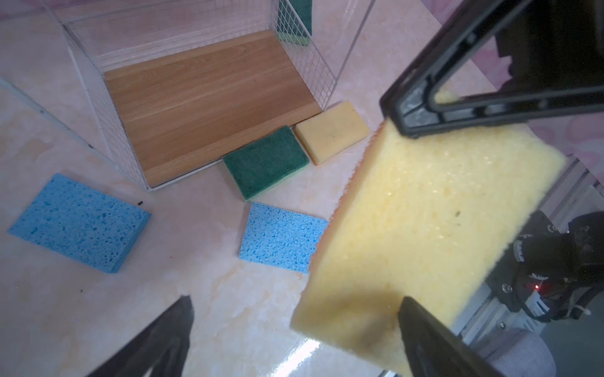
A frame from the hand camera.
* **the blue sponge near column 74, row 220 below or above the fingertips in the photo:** above
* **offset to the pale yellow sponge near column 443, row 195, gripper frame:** 6.3 cm to the right, 4.5 cm up, 1.6 cm forward
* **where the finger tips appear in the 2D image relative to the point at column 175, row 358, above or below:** above
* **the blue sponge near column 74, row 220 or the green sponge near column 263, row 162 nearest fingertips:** the green sponge
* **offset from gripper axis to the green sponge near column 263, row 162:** 4.8 cm to the left, 2.3 cm down
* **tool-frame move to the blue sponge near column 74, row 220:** 26.2 cm to the left, 5.8 cm down, 14.5 cm forward
